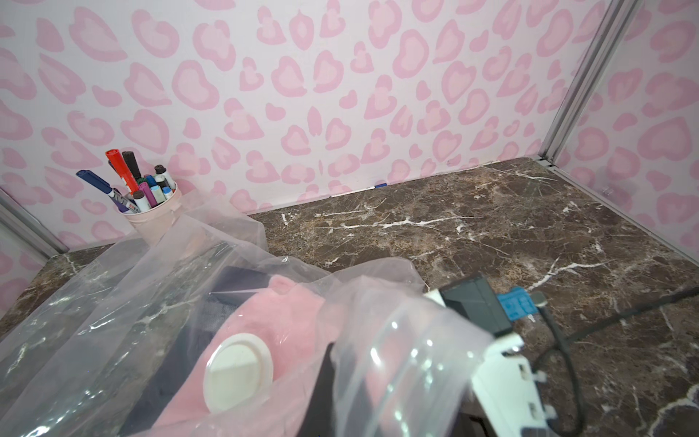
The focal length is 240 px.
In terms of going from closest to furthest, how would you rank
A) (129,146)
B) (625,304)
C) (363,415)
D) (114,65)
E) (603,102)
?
1. (363,415)
2. (625,304)
3. (114,65)
4. (129,146)
5. (603,102)

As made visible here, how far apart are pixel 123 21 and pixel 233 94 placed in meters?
0.160

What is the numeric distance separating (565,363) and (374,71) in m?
0.503

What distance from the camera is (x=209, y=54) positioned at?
0.399 meters

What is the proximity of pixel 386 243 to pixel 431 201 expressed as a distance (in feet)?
0.510

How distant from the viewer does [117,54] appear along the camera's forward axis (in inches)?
14.74

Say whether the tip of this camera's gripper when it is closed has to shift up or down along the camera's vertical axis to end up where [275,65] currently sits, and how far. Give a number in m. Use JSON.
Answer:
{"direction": "up", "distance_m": 0.300}

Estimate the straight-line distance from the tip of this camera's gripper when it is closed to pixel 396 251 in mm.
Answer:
359

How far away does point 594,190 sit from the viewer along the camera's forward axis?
57.9 cm

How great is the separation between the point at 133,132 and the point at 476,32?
65.3 cm

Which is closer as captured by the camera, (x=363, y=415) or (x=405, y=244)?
(x=363, y=415)

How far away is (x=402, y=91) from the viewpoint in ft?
1.623

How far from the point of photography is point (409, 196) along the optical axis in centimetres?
54.8

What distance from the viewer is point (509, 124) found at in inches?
23.26

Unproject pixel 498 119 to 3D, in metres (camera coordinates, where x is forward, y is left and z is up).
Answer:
(0.576, -0.370, 0.216)

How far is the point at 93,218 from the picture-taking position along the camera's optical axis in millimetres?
518

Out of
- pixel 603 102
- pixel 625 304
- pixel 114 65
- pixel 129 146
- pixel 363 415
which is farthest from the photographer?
pixel 603 102

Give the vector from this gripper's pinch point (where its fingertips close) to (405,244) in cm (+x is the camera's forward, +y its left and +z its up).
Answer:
(35.5, -11.6, 0.4)

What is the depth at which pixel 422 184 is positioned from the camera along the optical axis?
57.5cm

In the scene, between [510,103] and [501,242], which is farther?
[510,103]

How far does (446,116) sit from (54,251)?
2.925 feet

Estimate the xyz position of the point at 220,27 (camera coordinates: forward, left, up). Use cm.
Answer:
(38.3, 19.0, 27.9)

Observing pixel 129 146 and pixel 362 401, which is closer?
pixel 362 401

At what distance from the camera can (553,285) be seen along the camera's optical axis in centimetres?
37.2

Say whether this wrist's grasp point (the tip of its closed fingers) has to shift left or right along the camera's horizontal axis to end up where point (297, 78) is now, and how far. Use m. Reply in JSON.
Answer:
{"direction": "left", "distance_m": 0.081}

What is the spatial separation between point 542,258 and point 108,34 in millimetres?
749

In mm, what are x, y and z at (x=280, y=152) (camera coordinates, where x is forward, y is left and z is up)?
(520, 129, 130)
